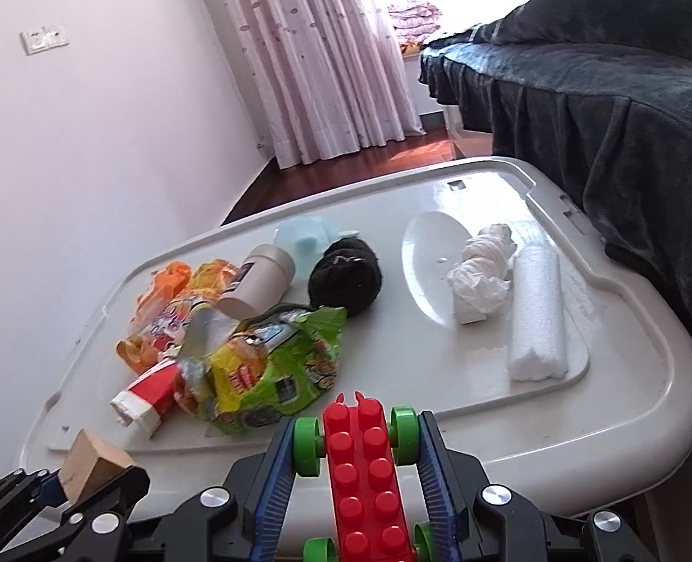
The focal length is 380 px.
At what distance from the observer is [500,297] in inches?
9.39

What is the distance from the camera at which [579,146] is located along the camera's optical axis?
31.3 cm

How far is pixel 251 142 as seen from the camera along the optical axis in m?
1.918

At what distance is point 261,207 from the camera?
68.87 inches

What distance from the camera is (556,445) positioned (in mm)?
154

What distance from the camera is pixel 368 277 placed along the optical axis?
28.3 centimetres

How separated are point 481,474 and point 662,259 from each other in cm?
26.7

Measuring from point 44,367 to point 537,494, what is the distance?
85.3 centimetres

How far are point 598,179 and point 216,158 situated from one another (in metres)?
1.558

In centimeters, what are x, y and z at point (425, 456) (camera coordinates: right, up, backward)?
(2.2, -4.8, -9.5)

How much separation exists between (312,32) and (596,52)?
1704 mm

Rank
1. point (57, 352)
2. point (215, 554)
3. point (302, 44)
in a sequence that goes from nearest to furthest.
point (215, 554) < point (57, 352) < point (302, 44)

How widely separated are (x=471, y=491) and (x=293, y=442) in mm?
55

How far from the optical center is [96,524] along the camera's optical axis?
2.20 inches

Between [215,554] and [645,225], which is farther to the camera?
[645,225]

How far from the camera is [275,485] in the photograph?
0.271ft

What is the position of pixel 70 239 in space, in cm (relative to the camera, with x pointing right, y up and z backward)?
(-65.8, 12.7, -72.8)

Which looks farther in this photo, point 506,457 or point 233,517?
point 506,457

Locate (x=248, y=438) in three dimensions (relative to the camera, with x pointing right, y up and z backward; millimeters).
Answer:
(-66, -102, -227)

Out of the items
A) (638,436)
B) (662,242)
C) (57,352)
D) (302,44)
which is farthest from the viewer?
(302,44)

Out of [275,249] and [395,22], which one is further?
[395,22]

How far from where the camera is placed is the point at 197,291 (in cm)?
34.5

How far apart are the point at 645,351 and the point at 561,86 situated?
0.282 metres
